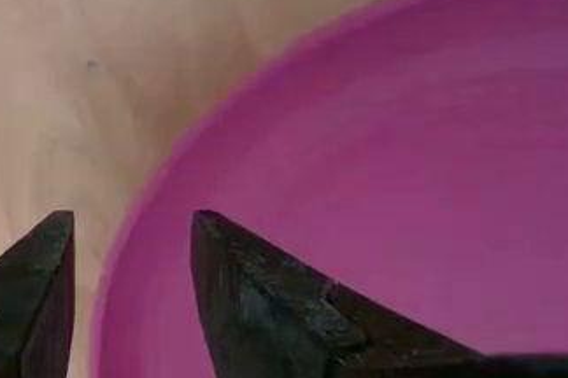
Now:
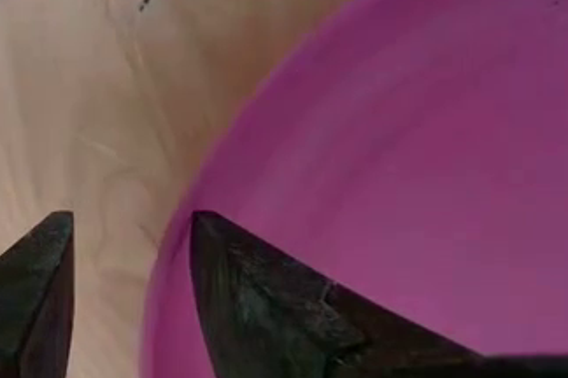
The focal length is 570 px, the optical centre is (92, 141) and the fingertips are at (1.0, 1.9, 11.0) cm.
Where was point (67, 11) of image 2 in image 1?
[30, 70]
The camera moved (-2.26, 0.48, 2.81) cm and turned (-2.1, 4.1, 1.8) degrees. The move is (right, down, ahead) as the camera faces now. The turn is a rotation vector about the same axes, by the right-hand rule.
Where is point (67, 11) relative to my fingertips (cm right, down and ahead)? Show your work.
In image 1: (30, 70)
Lens distortion: small
Without the rotation = (30, 70) rotated by (2.1, -4.1, -1.8) degrees = (-15, 50)
Disparity in x = -15 - 67 = -82 px
Pixels from centre = -15 - 92 = -107 px
Depth = (focal length × move right - pixels from centre × move ahead) / disparity = (570 × (-2.26) - (-107) × 2.81) / (-82) = (-1288.2 - (-300.67)) / (-82) = -987.53 / (-82) = 12.0 cm
Right of the camera = (x - centre x) × depth / focal length = (67 - 92) × 12.0 / 570 = -0.5 cm
Down from the camera = (y - centre y) × depth / focal length = (11 - 141) × 12.0 / 570 = -2.7 cm
From the fingertips = (right, down, depth) - fingertips = (-0.5, -2.7, 12.0) - (1.0, 1.9, 11.0) = (-1.5, -4.6, 1.0) cm
Is that point where the fingertips would close? no
